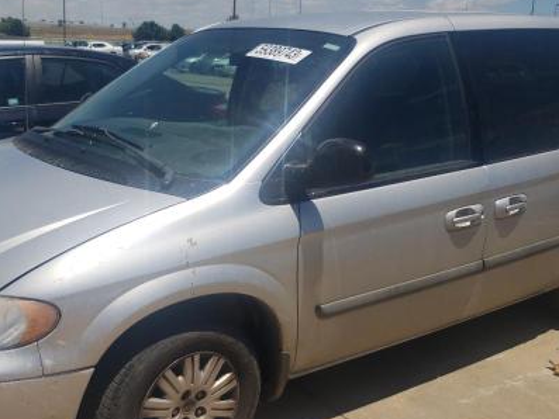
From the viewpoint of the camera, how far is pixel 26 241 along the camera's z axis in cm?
249

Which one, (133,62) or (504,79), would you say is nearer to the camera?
(504,79)

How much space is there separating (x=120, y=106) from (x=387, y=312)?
1681 millimetres

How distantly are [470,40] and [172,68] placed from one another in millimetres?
1522

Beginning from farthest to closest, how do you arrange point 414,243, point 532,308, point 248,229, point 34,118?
point 34,118 → point 532,308 → point 414,243 → point 248,229

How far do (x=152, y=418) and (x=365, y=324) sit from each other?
1071mm

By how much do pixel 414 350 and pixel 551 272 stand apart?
887mm

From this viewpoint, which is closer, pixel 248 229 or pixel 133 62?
pixel 248 229

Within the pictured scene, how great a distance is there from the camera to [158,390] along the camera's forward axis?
8.73 feet

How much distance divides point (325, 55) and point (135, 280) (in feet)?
4.48

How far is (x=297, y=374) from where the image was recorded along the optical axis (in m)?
3.15

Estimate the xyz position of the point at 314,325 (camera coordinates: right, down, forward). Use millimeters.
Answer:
(146, 485, 3054)

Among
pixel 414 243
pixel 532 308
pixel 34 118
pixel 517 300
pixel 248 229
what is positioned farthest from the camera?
pixel 34 118

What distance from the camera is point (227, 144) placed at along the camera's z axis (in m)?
3.05

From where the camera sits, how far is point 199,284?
2.61m

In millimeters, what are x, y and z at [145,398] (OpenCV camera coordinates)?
(-485, 686, 2616)

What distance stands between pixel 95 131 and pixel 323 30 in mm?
1168

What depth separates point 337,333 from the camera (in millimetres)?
3169

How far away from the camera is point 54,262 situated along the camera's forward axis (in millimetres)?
2396

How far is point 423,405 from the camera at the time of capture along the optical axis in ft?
12.0

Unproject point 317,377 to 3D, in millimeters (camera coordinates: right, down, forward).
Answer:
(203, 902, 3912)

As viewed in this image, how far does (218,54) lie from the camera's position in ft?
12.2

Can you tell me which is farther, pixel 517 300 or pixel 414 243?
pixel 517 300
